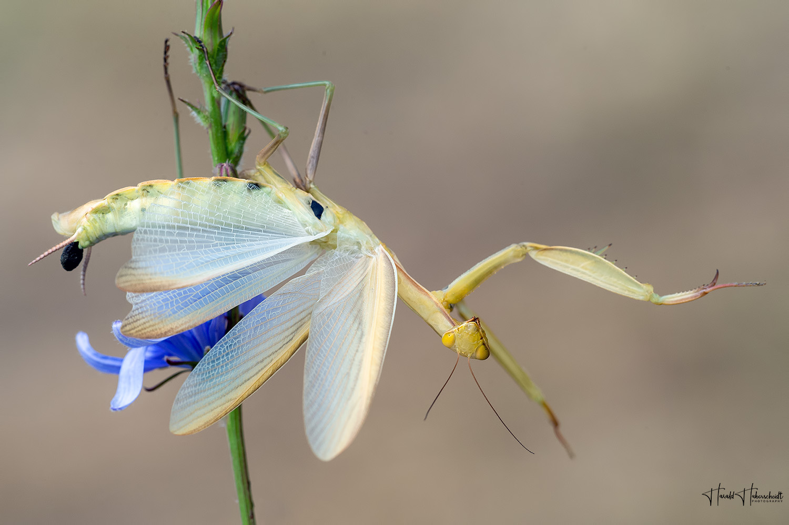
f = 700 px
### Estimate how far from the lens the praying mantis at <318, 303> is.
4.2 inches

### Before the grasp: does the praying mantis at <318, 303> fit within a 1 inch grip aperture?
no

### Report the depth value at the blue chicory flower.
4.0 inches

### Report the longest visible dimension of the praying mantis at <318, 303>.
3.9 inches

